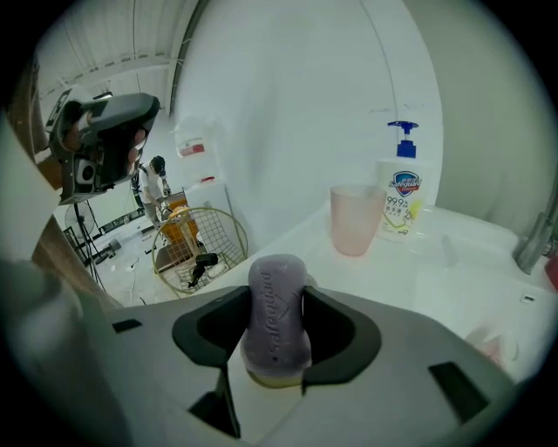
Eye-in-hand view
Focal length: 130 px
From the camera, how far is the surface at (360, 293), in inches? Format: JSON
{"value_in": 5.1}
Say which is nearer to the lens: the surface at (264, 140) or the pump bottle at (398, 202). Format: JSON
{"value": "pump bottle at (398, 202)"}
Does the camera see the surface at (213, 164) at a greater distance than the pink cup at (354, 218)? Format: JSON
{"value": true}
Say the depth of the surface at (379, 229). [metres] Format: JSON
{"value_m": 0.204}
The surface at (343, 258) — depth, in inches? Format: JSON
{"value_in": 7.4}
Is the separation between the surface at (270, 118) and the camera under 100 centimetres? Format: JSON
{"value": true}
